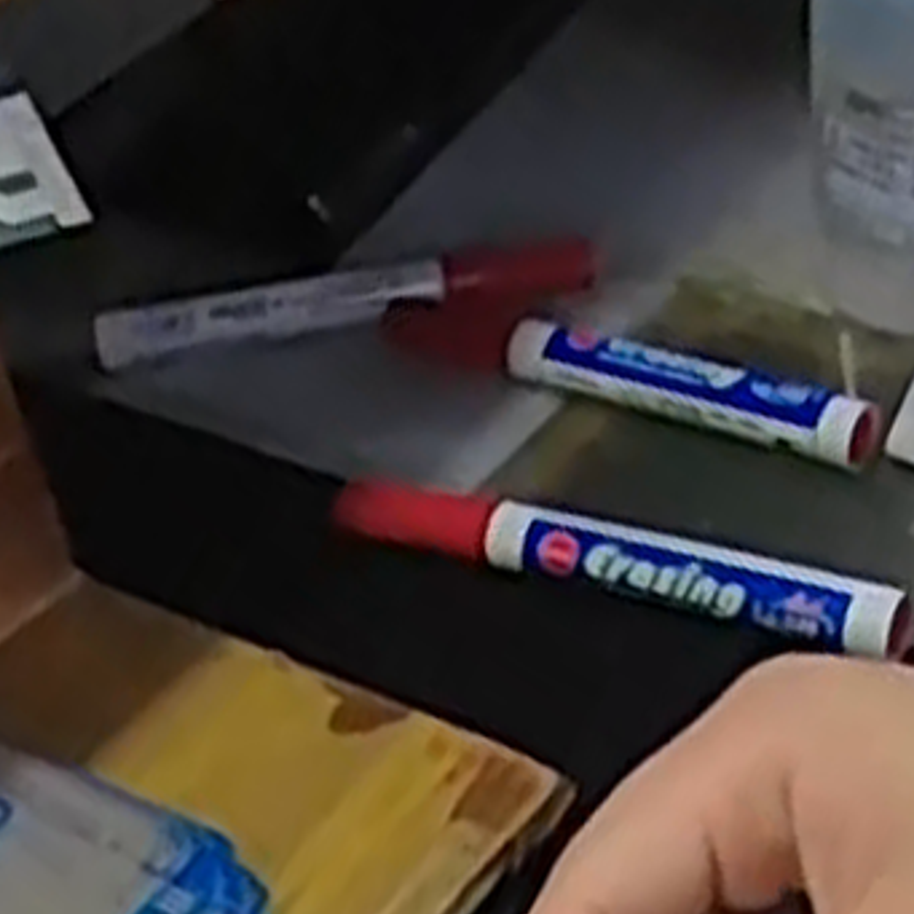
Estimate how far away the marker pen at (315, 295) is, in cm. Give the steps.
Edges: (95, 340), (597, 258)
Actual span across the line of sight ~ 14.2 cm
Span in the image = sqrt((597 - 95)**2 + (340 - 258)**2) = 509 px
Focal length ~ 2140 px
Distance from the camera = focal length * actual span / span in the image = 2140 * 14.2 / 509 = 59.7 cm
